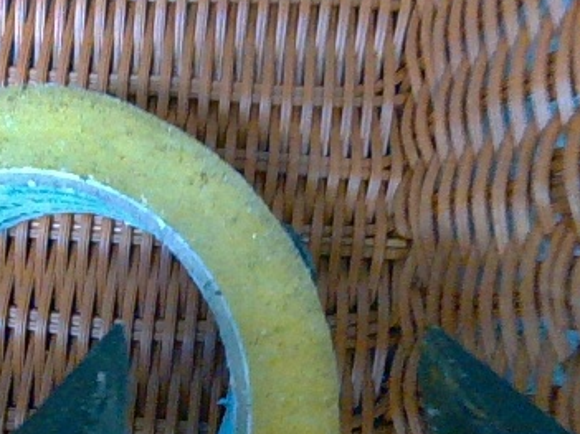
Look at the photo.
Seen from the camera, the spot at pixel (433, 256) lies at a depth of 0.156 meters.
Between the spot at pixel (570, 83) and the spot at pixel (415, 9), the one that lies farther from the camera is the spot at pixel (415, 9).
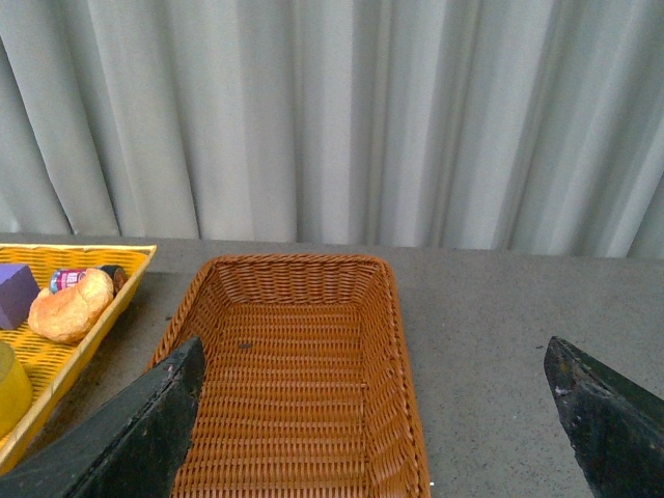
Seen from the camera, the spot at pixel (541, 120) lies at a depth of 0.631 meters.
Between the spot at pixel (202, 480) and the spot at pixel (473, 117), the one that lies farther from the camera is the spot at pixel (473, 117).
